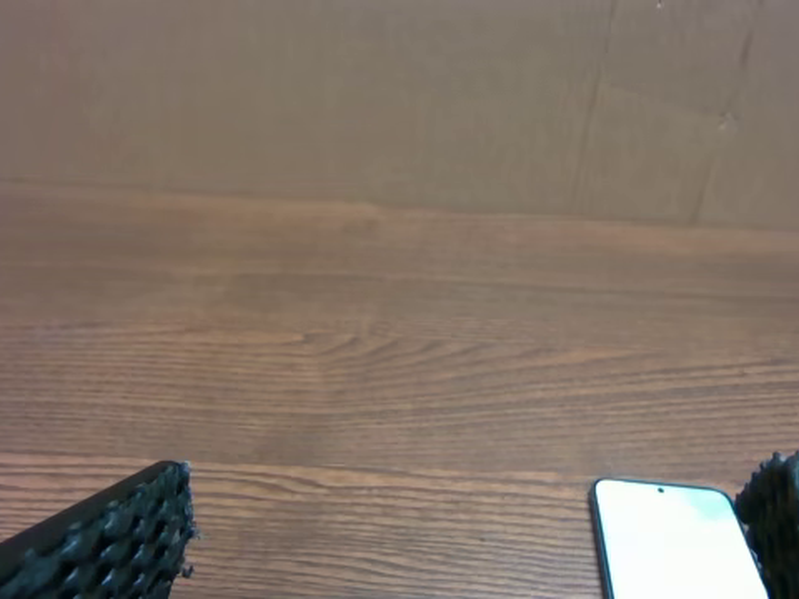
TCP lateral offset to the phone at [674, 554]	right 109 mm
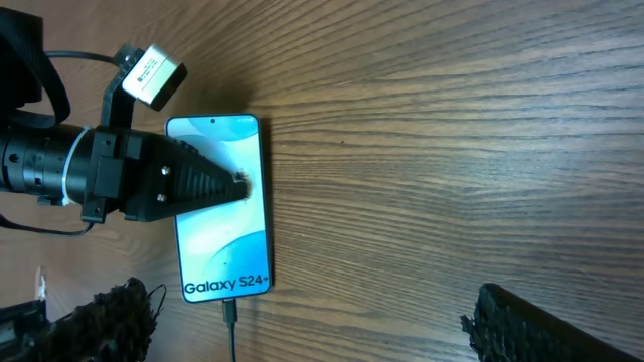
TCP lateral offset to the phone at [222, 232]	left 83 mm
